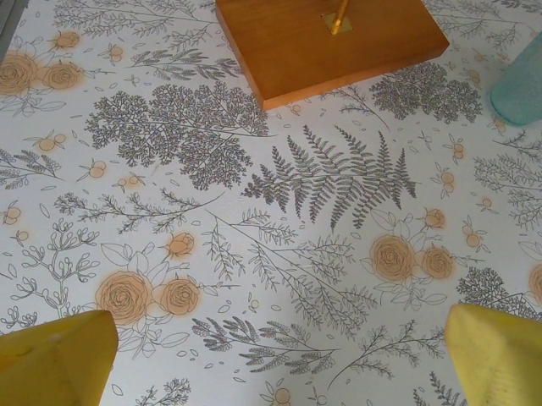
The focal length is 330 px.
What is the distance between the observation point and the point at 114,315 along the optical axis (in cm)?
23.8

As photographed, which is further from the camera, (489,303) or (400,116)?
(400,116)

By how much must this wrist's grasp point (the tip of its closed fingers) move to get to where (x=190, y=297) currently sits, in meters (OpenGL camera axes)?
(-0.065, -0.037, -0.156)

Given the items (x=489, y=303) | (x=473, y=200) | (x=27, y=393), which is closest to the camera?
(x=27, y=393)

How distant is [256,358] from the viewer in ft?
0.796

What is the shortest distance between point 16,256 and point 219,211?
0.153 m

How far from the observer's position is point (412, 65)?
34.4 cm

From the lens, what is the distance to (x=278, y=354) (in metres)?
0.245

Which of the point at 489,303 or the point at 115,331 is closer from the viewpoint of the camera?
the point at 115,331

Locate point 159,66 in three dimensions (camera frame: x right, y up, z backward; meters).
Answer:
(-0.106, 0.128, -0.305)

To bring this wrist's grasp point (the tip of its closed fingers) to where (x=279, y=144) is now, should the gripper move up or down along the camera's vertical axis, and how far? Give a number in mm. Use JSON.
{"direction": "up", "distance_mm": 88}

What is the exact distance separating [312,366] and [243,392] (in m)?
0.054

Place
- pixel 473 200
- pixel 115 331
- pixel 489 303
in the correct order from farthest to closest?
pixel 473 200 → pixel 489 303 → pixel 115 331

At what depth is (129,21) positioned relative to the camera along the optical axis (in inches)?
12.41

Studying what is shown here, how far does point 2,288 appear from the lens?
9.23 inches

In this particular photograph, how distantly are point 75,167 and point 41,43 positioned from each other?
12.9cm

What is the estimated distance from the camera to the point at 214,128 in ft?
0.963

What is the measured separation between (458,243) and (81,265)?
1.024 feet

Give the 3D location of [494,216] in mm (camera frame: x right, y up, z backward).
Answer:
(205, -12, -304)

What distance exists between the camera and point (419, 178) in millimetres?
305

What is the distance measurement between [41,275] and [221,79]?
0.220 metres

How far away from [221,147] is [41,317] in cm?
18.5

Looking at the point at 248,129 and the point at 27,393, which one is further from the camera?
the point at 248,129

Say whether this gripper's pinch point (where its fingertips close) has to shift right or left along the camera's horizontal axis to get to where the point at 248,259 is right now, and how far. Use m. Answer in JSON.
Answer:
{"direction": "left", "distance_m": 0.022}

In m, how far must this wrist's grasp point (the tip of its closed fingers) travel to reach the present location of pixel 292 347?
0.172

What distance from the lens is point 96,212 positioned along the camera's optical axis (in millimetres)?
259

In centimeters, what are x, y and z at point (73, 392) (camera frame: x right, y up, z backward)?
(-4.7, -4.5, -7.7)
